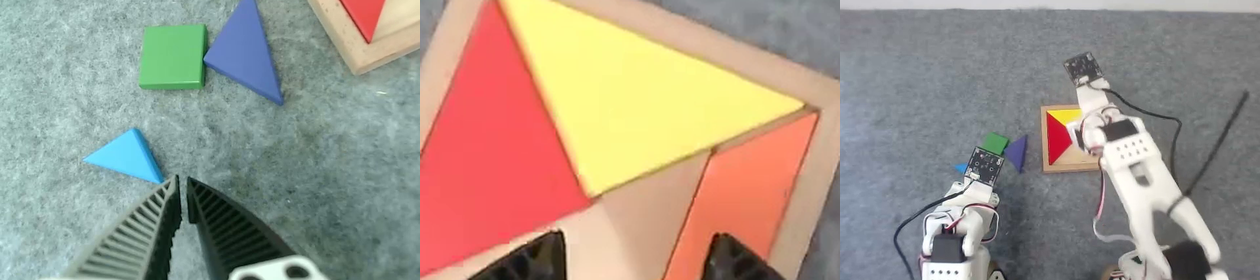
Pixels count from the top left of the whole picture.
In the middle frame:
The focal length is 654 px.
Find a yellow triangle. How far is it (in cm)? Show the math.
Location: (624, 87)
Endpoints: (588, 195), (650, 40)
Size in pixels = √((650 − 588)² + (195 − 40)²) = 167 px
Physical size ≈ 4.9 cm
Distance from the camera = focal length × physical size / size in pixels = 654 × 4.9 / 167 = 19.2 cm
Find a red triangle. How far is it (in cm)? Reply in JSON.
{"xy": [479, 167], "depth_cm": 18.8}
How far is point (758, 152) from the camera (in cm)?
19.1
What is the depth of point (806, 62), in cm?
20.2
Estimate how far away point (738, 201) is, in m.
0.191
